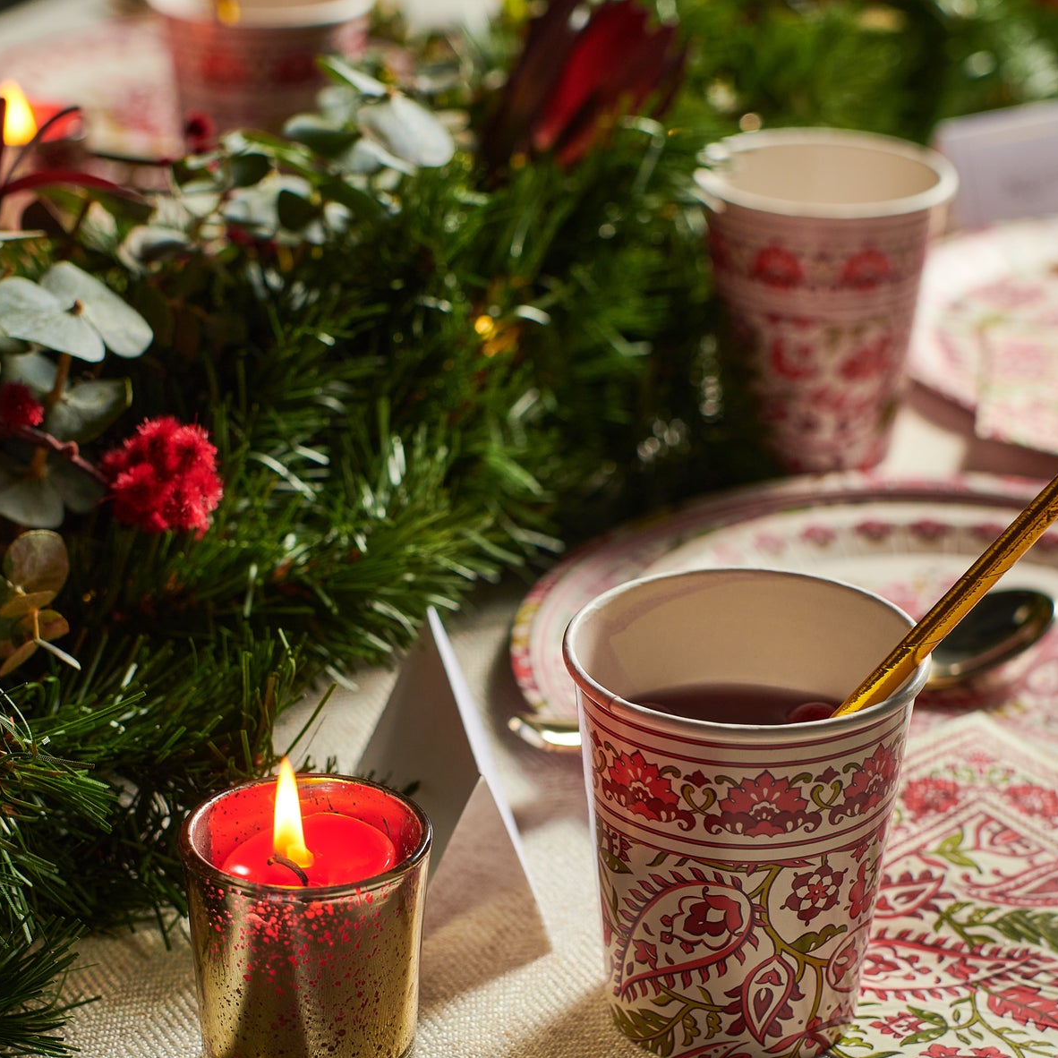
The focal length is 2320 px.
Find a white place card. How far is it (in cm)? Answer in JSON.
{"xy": [442, 788], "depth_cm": 57.7}
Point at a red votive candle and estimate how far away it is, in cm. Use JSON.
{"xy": [305, 944], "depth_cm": 48.5}
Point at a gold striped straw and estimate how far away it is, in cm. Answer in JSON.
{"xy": [994, 564], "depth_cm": 50.4}
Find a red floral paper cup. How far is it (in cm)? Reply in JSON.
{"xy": [735, 810], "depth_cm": 50.0}
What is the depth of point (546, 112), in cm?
76.8
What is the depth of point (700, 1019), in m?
0.53
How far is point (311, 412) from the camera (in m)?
0.65
